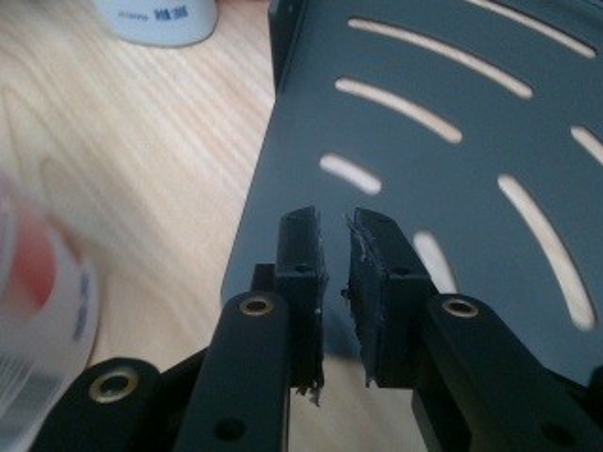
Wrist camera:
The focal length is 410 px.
[request] Measure the straight-line distance from the spot at pixel (392, 161) to the spot at pixel (579, 351). In metres, please. Format: JSON
[reply] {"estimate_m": 0.085}
[request] How far away does the spot at pixel (49, 63) sit from the point where this was shot? In metres, please. Format: JSON
[reply] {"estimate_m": 0.185}
[request] How do the spot at pixel (323, 136) and the spot at pixel (228, 345) compare, which is closer to the camera? Format: JSON
[reply] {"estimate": "spot at pixel (228, 345)"}
[request] which of the spot at pixel (585, 31) and the spot at pixel (392, 161) does the camera see from farther away
Format: JSON
[reply] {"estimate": "spot at pixel (585, 31)"}
[request] What distance separates the spot at pixel (579, 351) from the camera? In metres, please. Format: JSON
[reply] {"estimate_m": 0.122}
[request] Tell me how far into the scene the spot at pixel (355, 164) sits, measured from the camera. In metres, please. Format: JSON
[reply] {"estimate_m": 0.155}
[request] In the actual world, the spot at pixel (49, 63) is how far from the spot at pixel (355, 164)? In metres, please. Format: JSON
[reply] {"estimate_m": 0.149}
